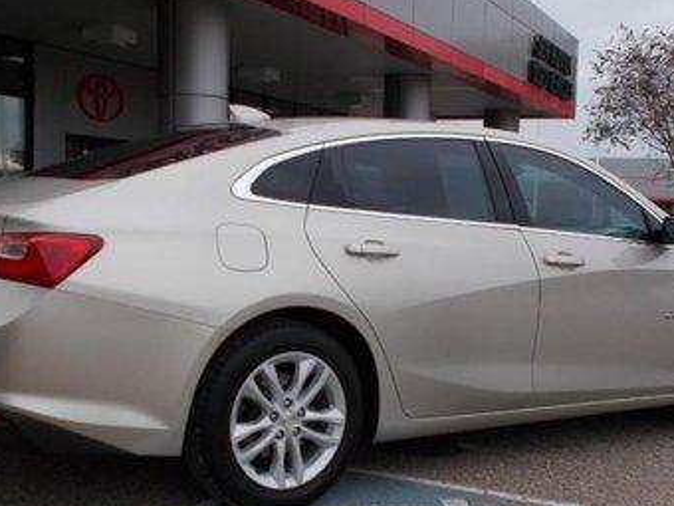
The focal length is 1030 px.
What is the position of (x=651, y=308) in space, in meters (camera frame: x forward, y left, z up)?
(5.27, -1.62, -0.29)

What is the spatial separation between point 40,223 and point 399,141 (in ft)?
5.73

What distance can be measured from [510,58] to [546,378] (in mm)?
15683

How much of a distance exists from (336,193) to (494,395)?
1.20 m

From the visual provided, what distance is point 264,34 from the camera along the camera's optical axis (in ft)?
48.4

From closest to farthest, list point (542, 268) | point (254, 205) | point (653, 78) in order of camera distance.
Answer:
point (254, 205) < point (542, 268) < point (653, 78)

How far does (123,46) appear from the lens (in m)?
15.6

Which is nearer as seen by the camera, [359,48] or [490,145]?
[490,145]

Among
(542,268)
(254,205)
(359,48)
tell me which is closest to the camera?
(254,205)

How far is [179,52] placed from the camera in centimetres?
1216

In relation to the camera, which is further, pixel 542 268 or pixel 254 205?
pixel 542 268

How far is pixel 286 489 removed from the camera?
158 inches

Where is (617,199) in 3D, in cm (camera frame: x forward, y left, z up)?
(540, -147, 28)

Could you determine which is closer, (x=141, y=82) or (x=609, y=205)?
(x=609, y=205)

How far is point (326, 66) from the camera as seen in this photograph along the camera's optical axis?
58.0ft

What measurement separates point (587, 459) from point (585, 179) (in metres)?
1.43

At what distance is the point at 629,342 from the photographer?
205 inches

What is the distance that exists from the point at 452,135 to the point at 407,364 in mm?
1164

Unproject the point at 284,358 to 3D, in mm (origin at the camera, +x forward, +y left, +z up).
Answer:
(3930, 201, -403)

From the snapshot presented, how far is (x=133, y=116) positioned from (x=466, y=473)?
47.5 ft

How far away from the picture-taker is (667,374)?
542 centimetres

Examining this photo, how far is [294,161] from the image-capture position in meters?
4.27

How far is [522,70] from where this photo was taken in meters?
20.5
